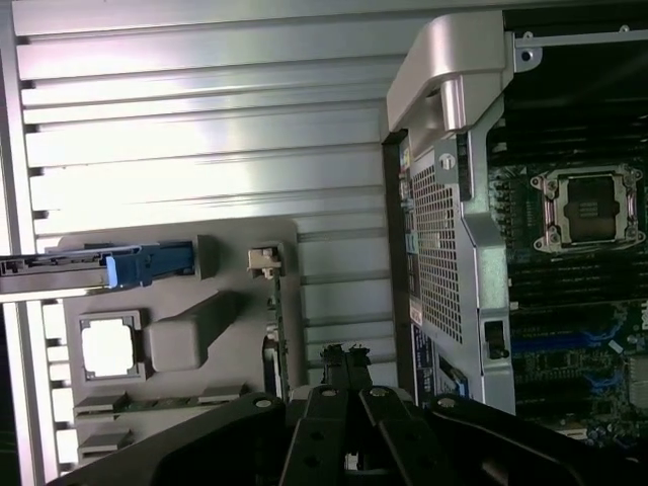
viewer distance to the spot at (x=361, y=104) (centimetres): 36.2
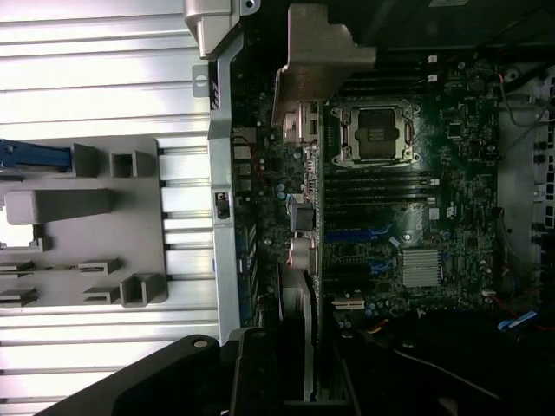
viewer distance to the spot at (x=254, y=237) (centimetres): 37.9
